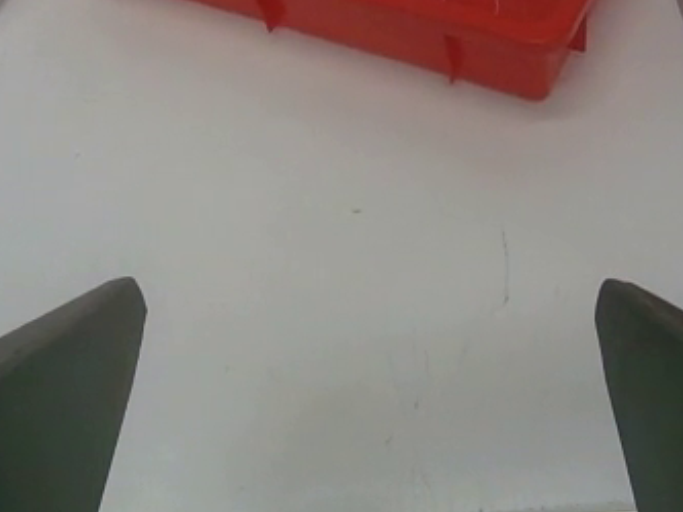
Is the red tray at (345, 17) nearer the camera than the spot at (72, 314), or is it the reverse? spot at (72, 314)
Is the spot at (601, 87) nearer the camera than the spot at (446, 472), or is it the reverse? spot at (446, 472)
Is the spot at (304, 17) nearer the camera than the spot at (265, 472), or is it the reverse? spot at (265, 472)
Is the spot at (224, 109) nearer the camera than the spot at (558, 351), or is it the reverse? spot at (558, 351)
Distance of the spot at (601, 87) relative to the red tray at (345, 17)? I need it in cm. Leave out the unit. 17.3
